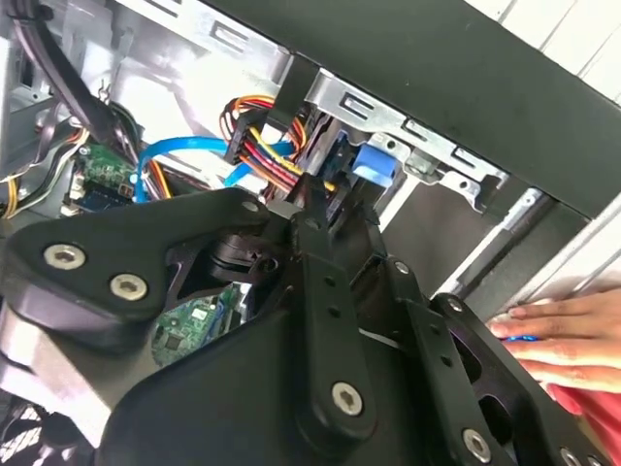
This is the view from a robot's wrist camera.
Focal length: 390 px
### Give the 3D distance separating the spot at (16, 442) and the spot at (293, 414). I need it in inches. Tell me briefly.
approx 15in

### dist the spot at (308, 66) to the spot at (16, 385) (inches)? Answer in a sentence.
It's about 4in.

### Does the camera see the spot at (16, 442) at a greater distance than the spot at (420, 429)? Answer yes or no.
yes

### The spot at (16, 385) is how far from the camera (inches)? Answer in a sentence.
It's about 3in away.

